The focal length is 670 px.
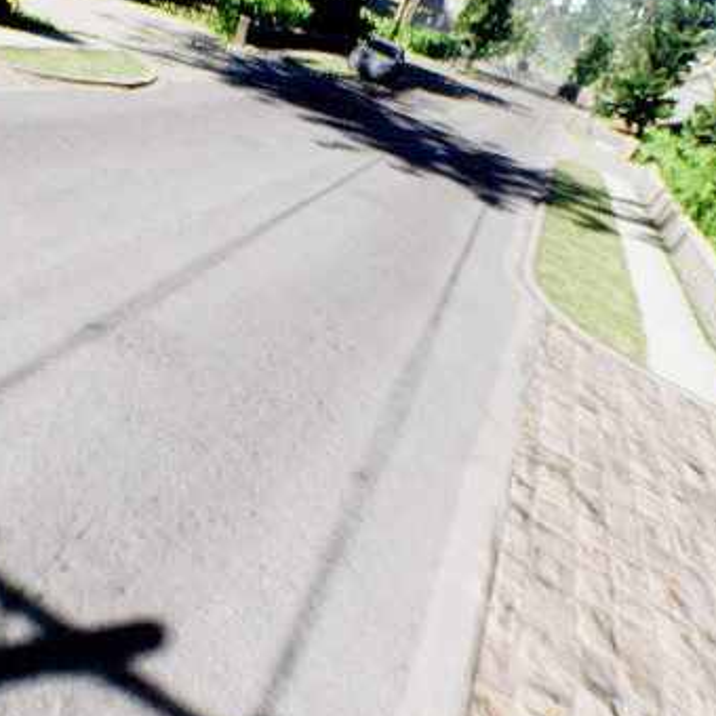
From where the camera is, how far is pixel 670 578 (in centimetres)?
609

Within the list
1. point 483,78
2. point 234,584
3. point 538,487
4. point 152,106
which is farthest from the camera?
point 483,78

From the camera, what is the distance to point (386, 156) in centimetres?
1703

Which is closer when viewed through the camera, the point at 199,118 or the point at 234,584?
the point at 234,584

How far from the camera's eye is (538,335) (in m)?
10.0

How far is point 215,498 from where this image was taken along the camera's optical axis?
15.2 ft

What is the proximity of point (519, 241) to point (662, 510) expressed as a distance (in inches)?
335

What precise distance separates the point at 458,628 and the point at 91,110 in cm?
1049

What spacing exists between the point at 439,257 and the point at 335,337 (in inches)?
176

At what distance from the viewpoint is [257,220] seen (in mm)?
9702

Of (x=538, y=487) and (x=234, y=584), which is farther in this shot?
(x=538, y=487)

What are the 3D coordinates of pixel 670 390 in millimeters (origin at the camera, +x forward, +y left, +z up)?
(10040, -4109, -420)

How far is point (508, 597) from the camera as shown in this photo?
5083 millimetres

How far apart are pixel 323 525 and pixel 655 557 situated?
10.1 ft

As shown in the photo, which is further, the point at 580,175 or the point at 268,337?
the point at 580,175

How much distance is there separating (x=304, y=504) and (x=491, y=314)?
5.77 meters

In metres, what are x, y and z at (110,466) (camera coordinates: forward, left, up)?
(4.45, 1.72, -0.75)

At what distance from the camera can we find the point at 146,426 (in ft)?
16.3

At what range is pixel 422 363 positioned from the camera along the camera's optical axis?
7.79 meters

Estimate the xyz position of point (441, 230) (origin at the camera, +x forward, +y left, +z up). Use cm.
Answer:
(1304, -145, 241)

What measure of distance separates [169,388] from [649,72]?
5777cm

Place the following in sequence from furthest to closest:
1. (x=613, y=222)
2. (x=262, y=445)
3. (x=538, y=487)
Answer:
(x=613, y=222)
(x=538, y=487)
(x=262, y=445)

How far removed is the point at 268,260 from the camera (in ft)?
28.2
